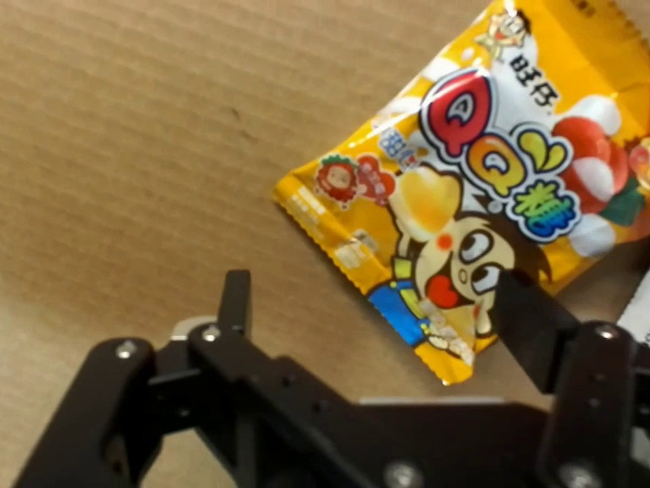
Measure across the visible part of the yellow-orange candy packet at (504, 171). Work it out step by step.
Real size ~ 8.1 cm
Edges: (421, 72), (585, 268)
Size in the image = sqrt((585 - 421)**2 + (268 - 72)**2) = 256 px
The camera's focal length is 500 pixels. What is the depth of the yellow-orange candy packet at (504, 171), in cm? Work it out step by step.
Depth = focal length * real size / size in the image = 500 * 8.1 / 256 = 15.8 cm
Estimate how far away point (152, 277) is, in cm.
19.2
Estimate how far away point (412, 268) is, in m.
0.17
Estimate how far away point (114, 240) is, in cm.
19.1
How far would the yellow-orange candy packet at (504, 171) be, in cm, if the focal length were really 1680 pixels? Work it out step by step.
Depth = focal length * real size / size in the image = 1680 * 8.1 / 256 = 53.2 cm
